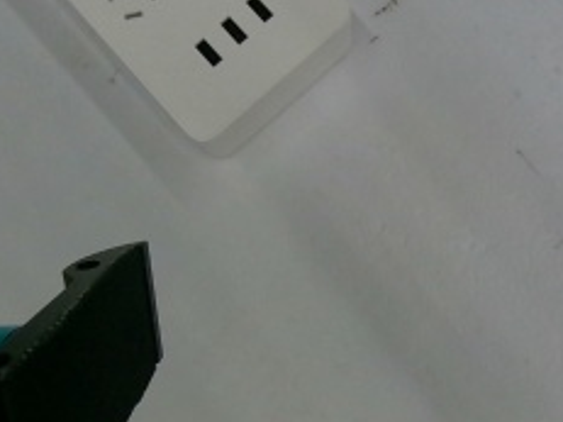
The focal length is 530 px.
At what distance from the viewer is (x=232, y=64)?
22.2 cm

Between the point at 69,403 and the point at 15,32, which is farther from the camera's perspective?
the point at 15,32

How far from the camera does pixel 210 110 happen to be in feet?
0.724

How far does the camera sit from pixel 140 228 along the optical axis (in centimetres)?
24.8

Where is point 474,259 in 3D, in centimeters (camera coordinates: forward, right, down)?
(22.6, 8.5, 2.2)

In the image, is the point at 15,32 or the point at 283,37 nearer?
the point at 283,37

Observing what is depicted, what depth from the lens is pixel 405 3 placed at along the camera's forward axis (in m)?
0.245

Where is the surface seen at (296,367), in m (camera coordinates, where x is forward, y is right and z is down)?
(0.231, 0.007, 0.069)

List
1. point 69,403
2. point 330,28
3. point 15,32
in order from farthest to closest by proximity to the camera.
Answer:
point 15,32 → point 330,28 → point 69,403

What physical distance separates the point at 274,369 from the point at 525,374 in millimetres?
109

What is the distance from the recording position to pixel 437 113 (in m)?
0.236

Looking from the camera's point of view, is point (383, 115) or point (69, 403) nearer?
point (69, 403)

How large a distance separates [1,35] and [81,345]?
0.240 metres

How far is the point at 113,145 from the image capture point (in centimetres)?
25.5

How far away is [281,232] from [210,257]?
0.110 ft

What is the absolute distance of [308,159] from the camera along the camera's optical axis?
0.242m

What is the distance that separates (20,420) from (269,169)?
0.187 meters

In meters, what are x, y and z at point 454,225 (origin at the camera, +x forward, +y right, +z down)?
(0.229, 0.077, 0.006)

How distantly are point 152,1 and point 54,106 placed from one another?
0.235ft

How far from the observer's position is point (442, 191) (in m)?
0.232

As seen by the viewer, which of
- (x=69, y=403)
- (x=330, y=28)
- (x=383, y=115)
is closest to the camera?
(x=69, y=403)

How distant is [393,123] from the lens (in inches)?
9.39

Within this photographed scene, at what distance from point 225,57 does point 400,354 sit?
0.146m
